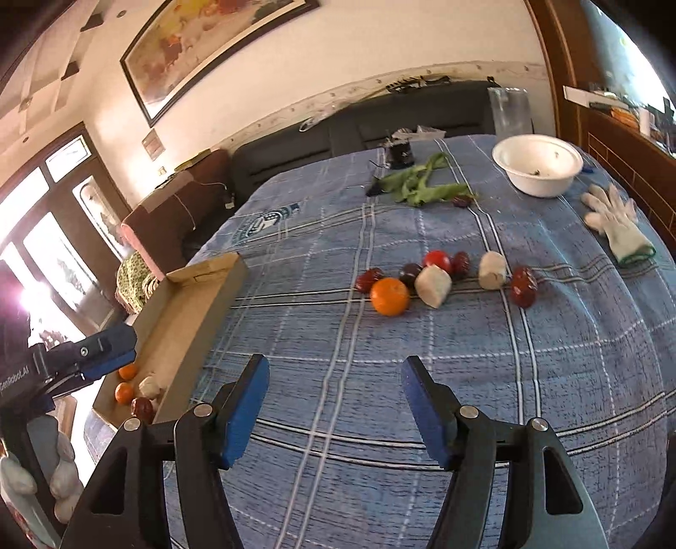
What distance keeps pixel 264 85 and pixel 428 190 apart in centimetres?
165.5

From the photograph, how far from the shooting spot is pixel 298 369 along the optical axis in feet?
0.76

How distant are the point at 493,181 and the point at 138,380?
63.4 centimetres

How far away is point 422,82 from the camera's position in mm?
986

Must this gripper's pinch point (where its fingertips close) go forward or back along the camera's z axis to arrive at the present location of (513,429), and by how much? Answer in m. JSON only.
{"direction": "back", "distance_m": 0.066}

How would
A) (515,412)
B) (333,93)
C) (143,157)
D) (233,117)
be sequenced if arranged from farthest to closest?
(143,157)
(233,117)
(333,93)
(515,412)

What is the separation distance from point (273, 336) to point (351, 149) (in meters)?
1.25

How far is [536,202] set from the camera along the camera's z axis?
0.26 metres

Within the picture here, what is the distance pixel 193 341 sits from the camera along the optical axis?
0.26 meters

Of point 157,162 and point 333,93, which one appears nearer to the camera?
point 333,93

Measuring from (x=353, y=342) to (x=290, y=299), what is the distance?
110 mm

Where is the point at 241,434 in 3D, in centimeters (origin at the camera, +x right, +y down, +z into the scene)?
(-3.1, 4.8, 7.4)

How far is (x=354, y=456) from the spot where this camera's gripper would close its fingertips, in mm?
86

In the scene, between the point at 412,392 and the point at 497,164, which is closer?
the point at 412,392

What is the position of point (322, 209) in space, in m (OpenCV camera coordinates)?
(-0.020, -0.148, 0.449)

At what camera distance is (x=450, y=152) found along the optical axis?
459 millimetres

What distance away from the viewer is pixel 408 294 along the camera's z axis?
0.751ft

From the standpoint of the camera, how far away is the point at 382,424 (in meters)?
0.17

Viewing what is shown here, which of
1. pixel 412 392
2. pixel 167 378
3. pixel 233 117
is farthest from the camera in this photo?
pixel 233 117

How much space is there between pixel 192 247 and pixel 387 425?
63.33 inches

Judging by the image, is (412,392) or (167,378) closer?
(412,392)

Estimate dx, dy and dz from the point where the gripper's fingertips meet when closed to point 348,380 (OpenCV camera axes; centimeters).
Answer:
(1.1, 3.7, 7.7)

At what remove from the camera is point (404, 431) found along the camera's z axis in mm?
159

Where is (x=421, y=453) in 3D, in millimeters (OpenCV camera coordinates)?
(59, 109, 143)

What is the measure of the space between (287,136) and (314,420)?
5.139ft

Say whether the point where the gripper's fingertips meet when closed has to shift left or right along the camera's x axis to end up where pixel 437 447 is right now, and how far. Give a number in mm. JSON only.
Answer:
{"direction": "right", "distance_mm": 31}

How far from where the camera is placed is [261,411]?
21.0cm
